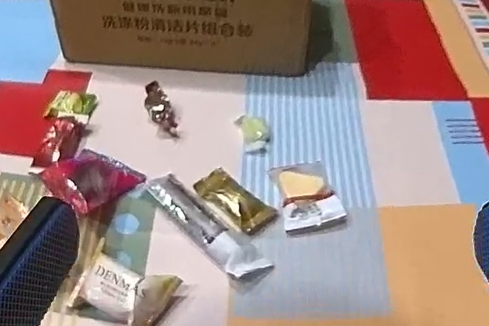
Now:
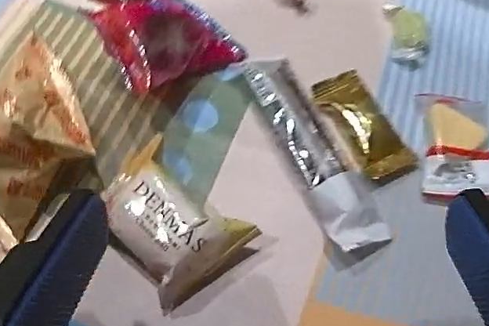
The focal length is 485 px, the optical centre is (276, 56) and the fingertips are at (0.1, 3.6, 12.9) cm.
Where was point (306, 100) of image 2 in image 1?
[190, 195]
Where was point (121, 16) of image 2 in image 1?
[58, 171]
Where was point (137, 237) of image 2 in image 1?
[104, 300]
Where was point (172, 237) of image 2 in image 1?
[125, 292]
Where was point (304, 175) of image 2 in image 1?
[201, 241]
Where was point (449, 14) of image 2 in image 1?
[283, 108]
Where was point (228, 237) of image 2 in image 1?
[160, 286]
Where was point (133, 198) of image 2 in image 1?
[95, 277]
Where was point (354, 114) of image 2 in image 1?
[225, 194]
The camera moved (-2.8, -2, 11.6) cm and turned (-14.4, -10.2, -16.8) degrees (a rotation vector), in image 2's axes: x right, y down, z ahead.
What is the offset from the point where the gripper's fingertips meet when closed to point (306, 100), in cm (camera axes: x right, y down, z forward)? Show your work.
In image 1: (190, 195)
Lens distortion: too large to triangulate
Depth by eye ≈ 22.5 cm
Right of the camera = (x − centre x) × depth / focal length = (306 − 276) × 22.5 / 485 = 1.4 cm
Down from the camera = (y − centre y) × depth / focal length = (100 − 56) × 22.5 / 485 = 2.0 cm
From the fingertips = (right, down, depth) − fingertips = (1.4, 2.0, 22.5) − (0.1, 3.6, 12.9) = (1.3, -1.6, 9.6) cm
Is that point where the fingertips would close? no
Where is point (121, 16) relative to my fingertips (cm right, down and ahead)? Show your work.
In image 1: (58, 171)
Lens distortion: too large to triangulate
Depth by eye ≈ 21.0 cm
Right of the camera ≈ -7.0 cm
Down from the camera ≈ -1.8 cm
From the fingertips = (right, down, depth) − fingertips = (-7.0, -1.8, 21.0) − (0.1, 3.6, 12.9) = (-7.1, -5.4, 8.1) cm
Is that point where the fingertips would close? no
